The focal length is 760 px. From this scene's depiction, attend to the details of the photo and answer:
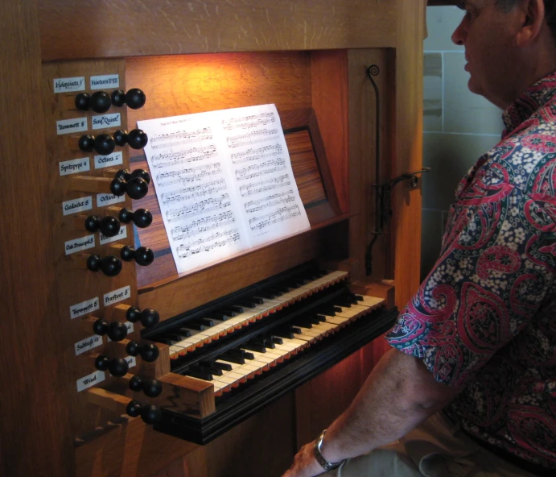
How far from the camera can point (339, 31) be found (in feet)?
7.60

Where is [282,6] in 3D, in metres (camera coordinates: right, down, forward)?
(0.01, -0.63, 2.08)

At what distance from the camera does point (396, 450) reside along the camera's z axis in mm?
1667

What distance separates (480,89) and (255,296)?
0.94 metres

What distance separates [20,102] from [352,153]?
1.33m

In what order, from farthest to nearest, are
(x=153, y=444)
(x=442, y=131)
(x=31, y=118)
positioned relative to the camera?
(x=442, y=131) > (x=153, y=444) > (x=31, y=118)

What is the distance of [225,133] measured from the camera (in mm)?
2178

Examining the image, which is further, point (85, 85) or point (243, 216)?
point (243, 216)

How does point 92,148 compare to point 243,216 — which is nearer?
point 92,148

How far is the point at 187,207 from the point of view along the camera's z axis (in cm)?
202

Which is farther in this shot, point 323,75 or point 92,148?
point 323,75

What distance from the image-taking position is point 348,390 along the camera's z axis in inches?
109

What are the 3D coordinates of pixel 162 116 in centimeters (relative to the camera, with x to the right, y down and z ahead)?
(-31, -32, 201)

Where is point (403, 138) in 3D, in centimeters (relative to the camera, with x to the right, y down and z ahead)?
(44, -35, 266)

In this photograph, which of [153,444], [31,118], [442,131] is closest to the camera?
[31,118]

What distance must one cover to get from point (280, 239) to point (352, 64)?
641mm

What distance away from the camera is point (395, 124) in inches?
103

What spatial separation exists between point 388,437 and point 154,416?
1.72 feet

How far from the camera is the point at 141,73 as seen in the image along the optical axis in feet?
6.38

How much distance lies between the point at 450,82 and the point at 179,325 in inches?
93.7

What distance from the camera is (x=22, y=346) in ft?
4.96

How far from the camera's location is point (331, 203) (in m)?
2.59

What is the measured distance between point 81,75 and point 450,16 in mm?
2655
